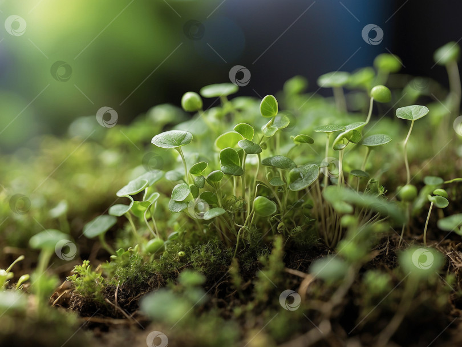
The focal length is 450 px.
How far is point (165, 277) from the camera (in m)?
0.09
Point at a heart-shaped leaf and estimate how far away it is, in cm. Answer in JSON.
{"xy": [172, 139], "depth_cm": 9.3}
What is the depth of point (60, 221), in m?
0.13
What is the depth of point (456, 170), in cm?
12.1
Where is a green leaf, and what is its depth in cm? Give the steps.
Position in the image: (365, 202)
Edge pixels: (324, 189), (404, 216)
Size in the image = sqrt((404 - 324)**2 + (216 - 189)**2) = 84 px
True size ~ 1.5 cm
Depth = focal length * true size / size in the image = 450 * 1.5 / 84 = 8.0 cm
